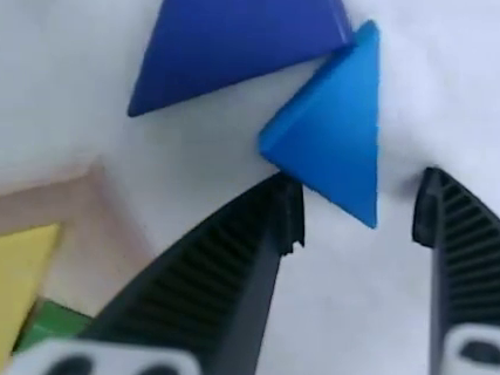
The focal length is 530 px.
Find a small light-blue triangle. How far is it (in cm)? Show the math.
Location: (334, 128)
Edges: (266, 123), (379, 124)
Size in pixels = √((379 - 266)² + (124 - 123)²) = 113 px
True size ≈ 2.5 cm
Distance from the camera = focal length × true size / size in pixels = 530 × 2.5 / 113 = 11.7 cm
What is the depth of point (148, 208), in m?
0.13
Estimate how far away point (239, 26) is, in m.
0.11
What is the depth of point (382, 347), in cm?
15.1
